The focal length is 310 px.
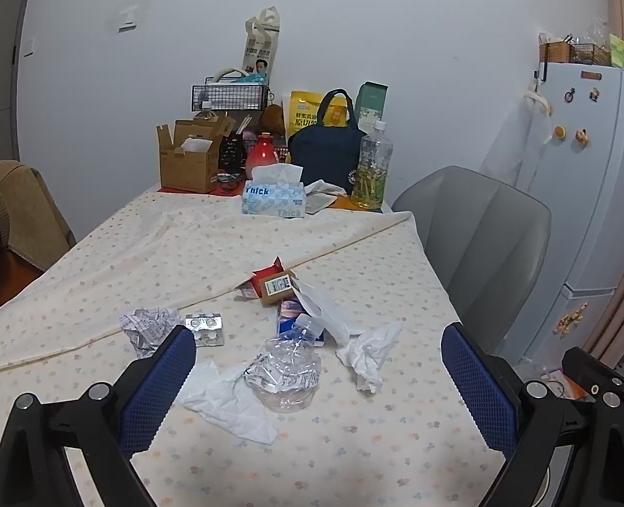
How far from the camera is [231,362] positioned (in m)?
0.322

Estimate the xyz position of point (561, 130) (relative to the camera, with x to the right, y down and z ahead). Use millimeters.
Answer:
(984, -473, 840)

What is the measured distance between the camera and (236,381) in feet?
0.938

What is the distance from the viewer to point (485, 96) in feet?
3.391

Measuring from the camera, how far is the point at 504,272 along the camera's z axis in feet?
2.048

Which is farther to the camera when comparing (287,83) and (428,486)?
(287,83)

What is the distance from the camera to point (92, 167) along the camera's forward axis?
115.7 cm

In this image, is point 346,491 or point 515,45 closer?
point 346,491

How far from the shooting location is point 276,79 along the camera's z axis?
1.027 m

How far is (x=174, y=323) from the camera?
1.018ft

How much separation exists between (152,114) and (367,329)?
120.3 centimetres

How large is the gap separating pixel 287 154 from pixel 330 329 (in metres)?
0.768

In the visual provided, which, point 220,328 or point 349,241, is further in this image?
point 349,241

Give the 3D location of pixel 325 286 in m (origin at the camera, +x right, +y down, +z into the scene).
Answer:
(0.021, 0.050, 0.477)

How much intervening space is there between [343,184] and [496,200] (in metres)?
0.435

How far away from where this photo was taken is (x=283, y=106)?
105.9 centimetres

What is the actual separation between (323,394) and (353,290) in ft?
0.661
